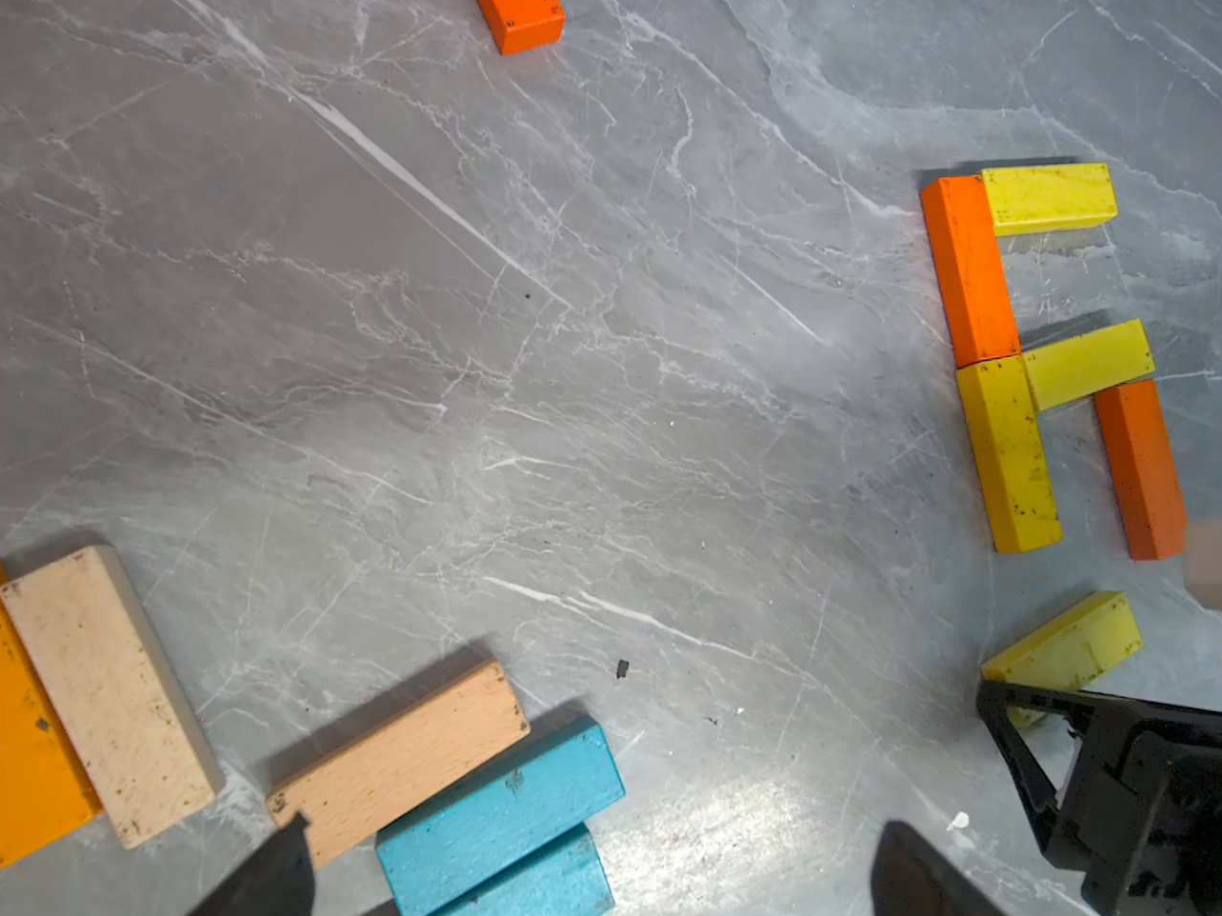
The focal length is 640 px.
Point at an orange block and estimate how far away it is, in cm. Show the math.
Position in the image: (957, 215)
Edges: (950, 178), (989, 360)
Span in pixels = sqrt((989 - 950)**2 + (360 - 178)**2) = 186 px
Real span ~ 8.9 cm
Distance from the camera = focal length * real span / span in pixels = 640 * 8.9 / 186 = 30.6 cm
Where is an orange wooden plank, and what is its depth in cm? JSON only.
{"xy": [18, 775], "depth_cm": 19.8}
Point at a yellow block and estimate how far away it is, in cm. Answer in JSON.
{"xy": [995, 390], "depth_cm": 31.9}
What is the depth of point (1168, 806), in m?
0.214
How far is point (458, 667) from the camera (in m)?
0.250
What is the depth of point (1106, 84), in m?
0.384
